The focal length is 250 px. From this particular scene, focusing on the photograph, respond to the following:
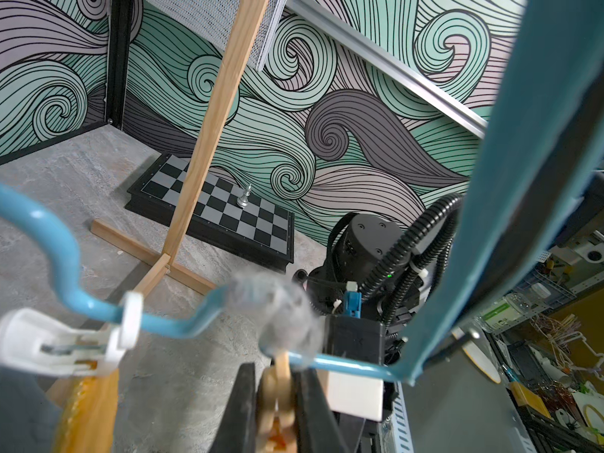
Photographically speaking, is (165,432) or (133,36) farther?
(133,36)

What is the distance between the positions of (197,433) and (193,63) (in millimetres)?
692

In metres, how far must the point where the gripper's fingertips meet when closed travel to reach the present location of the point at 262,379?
0.014

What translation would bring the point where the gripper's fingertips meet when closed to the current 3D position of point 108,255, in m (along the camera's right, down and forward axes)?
(-0.313, -0.006, 0.296)

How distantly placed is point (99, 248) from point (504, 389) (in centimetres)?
100.8

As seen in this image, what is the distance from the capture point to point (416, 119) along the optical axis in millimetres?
630

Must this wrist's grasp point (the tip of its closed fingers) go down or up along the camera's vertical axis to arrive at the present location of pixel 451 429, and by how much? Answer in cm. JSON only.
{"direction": "down", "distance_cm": 32.7}

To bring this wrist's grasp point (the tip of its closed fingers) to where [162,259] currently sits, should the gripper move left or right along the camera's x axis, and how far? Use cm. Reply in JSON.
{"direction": "left", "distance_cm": 21.8}

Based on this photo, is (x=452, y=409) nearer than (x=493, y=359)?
Yes

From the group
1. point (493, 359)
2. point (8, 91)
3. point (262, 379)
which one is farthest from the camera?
point (493, 359)

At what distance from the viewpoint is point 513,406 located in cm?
69.7

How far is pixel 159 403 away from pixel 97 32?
703 mm

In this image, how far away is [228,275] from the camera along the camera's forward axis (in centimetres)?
49.5

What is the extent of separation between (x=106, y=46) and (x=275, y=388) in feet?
2.589

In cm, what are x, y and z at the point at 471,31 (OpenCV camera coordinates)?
(32.5, -35.6, 54.1)

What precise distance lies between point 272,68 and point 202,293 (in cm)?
49.5

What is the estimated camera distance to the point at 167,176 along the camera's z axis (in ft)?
1.750

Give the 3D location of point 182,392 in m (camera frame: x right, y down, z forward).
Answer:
(-0.162, 0.210, 0.321)

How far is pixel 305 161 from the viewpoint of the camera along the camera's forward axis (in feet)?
2.315

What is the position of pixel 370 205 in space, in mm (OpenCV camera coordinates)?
(192, -55, 761)

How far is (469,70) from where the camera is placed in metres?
0.574

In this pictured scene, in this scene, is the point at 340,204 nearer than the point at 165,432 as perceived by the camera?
No

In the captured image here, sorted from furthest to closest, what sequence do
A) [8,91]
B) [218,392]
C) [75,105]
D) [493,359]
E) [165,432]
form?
1. [493,359]
2. [75,105]
3. [8,91]
4. [218,392]
5. [165,432]

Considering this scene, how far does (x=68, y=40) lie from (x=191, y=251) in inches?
18.21

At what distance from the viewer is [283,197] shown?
767 mm

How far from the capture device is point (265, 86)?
61.4 cm

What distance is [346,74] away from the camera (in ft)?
1.936
